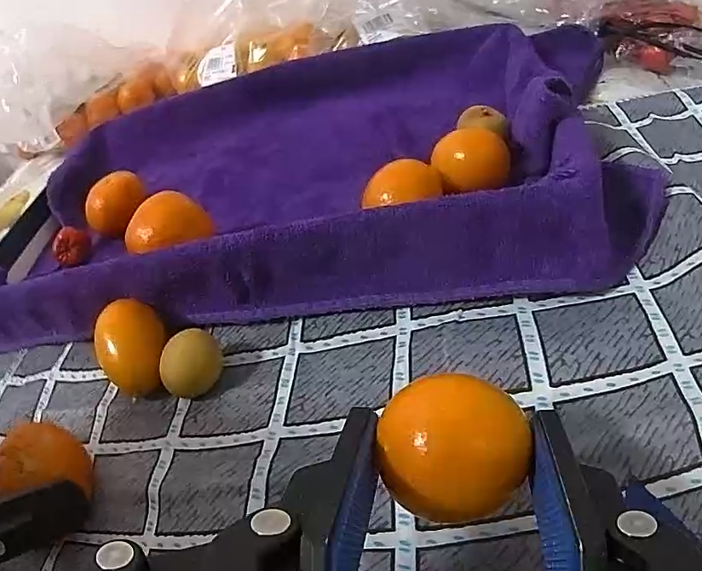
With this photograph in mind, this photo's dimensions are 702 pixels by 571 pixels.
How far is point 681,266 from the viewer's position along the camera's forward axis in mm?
156

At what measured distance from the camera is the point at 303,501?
0.281ft

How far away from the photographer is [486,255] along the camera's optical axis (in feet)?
0.56

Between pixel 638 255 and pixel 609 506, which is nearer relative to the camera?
pixel 609 506

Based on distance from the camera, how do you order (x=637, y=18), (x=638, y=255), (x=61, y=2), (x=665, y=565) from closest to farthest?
(x=665, y=565) < (x=638, y=255) < (x=637, y=18) < (x=61, y=2)

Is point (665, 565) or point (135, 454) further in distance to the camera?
point (135, 454)

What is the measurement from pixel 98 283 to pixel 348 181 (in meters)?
0.13

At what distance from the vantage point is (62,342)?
23.6 centimetres

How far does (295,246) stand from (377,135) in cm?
13.0

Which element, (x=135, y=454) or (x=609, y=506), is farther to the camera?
(x=135, y=454)

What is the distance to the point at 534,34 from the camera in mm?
316

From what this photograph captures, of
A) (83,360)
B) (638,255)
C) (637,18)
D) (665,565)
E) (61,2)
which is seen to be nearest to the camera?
(665,565)

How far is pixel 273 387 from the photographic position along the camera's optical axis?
0.18 meters

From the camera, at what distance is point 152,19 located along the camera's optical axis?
512 mm

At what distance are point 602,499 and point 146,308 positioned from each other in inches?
6.99

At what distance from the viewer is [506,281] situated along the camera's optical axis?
0.17m

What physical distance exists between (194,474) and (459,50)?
0.29 metres

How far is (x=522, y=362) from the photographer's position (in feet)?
0.50

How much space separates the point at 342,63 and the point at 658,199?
9.32 inches

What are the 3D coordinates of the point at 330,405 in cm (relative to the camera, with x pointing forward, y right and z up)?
(16.6, -0.7, -3.8)

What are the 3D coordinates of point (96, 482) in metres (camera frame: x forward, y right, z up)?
(0.169, -0.098, -0.071)

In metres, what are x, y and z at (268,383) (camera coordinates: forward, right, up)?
(0.182, -0.030, -0.034)

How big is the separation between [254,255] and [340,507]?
4.71 inches
